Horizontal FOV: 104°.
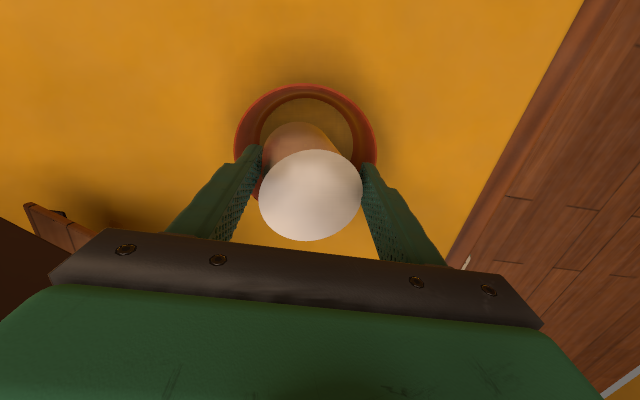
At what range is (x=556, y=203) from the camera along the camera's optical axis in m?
1.191

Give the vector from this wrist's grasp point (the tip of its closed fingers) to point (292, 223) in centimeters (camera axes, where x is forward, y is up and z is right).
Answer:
(-1.7, -4.4, -1.3)

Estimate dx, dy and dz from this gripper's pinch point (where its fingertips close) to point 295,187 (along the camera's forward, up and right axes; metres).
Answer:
(-0.032, -0.018, -0.010)

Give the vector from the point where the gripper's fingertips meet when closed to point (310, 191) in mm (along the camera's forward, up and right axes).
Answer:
(-28, -20, 1)

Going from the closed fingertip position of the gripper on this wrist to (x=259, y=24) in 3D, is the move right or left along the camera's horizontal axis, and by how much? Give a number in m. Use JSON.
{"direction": "left", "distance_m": 0.042}

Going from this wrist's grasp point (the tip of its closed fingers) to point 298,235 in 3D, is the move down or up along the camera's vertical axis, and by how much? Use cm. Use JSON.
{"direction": "down", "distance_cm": 5.4}

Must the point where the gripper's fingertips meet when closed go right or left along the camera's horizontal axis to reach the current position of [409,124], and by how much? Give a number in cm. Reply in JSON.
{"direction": "right", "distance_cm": 9.4}

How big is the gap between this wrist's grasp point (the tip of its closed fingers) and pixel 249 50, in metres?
0.112

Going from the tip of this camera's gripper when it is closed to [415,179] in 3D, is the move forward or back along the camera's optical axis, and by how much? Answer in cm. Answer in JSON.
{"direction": "forward", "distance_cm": 6.7}

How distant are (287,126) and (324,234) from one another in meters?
0.102

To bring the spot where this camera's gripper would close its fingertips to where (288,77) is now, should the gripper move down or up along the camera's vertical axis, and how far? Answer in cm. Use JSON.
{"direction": "up", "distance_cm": 8.1}

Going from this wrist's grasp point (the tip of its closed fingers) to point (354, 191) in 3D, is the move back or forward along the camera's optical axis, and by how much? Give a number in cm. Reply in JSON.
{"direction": "back", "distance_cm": 2.1}

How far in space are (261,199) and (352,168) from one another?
2.62 inches

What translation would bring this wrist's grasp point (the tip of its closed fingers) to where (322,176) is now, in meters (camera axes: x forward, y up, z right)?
(-0.032, -0.010, 0.009)

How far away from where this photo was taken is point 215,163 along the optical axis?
0.259 metres

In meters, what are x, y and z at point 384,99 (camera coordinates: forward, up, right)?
(0.233, 0.093, 0.060)

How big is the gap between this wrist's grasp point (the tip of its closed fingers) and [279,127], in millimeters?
58

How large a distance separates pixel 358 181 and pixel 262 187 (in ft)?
0.222

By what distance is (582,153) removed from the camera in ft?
3.521

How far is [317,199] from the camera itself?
0.601ft
